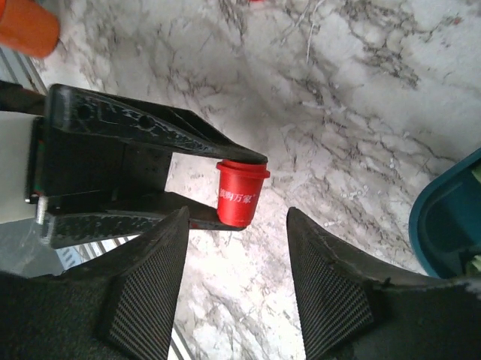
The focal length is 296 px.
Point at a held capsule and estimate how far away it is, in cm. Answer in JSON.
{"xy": [240, 193], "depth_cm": 19.0}
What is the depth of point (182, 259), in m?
0.134
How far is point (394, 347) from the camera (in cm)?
5.3
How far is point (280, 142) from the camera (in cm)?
33.5
